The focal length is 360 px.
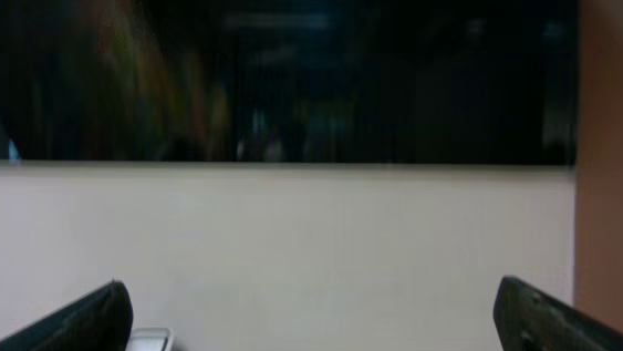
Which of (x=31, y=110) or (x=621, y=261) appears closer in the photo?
(x=621, y=261)

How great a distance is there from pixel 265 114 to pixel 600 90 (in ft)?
1.89

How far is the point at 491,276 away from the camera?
0.70 m

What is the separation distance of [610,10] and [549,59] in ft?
0.34

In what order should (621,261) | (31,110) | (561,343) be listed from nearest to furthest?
1. (561,343)
2. (621,261)
3. (31,110)

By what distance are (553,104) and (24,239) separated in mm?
1016

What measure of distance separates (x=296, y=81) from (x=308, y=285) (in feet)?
1.25

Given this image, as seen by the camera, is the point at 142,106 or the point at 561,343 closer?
the point at 561,343

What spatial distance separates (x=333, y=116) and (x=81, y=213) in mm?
499

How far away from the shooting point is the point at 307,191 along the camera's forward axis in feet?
2.19

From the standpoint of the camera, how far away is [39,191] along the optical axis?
647mm

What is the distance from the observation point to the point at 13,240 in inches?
25.69

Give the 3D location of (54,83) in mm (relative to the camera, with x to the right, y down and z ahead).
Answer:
(-457, -164, 630)

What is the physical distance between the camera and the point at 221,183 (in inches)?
26.00

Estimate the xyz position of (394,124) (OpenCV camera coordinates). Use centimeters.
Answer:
(15.2, -9.3, 66.4)

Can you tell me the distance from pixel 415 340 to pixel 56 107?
80.0cm

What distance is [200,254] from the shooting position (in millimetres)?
669

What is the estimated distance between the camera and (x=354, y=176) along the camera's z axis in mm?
670

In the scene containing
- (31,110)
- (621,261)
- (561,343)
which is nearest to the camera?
(561,343)

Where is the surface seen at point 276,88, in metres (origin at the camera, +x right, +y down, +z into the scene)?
(-0.064, -0.158, 0.650)

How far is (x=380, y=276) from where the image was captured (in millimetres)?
688

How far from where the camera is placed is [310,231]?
67.5 centimetres

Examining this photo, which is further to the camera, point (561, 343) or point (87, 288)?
point (87, 288)
